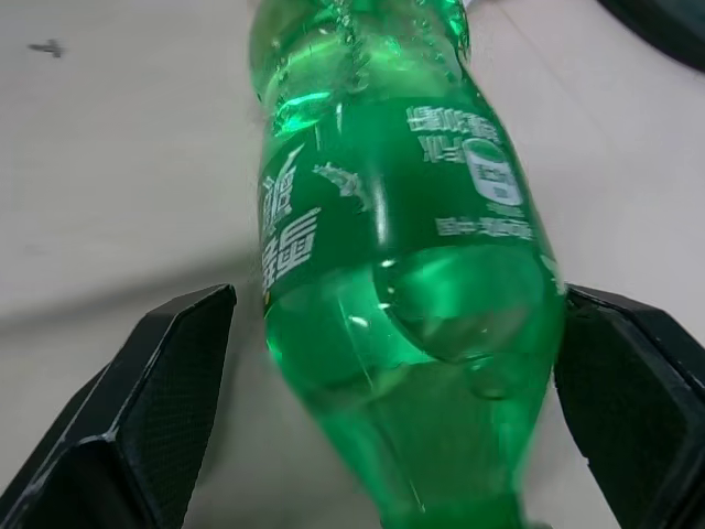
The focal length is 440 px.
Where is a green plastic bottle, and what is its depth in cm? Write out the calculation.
Location: (390, 193)
Endpoints: (262, 271), (552, 255)
Span in pixels = sqrt((552 - 262)**2 + (271 - 255)**2) = 290 px
True span ~ 5.0 cm
Depth = focal length * true span / span in pixels = 440 * 5.0 / 290 = 7.6 cm
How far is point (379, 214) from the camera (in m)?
0.069
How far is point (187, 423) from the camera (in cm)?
7.3
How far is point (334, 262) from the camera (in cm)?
6.9
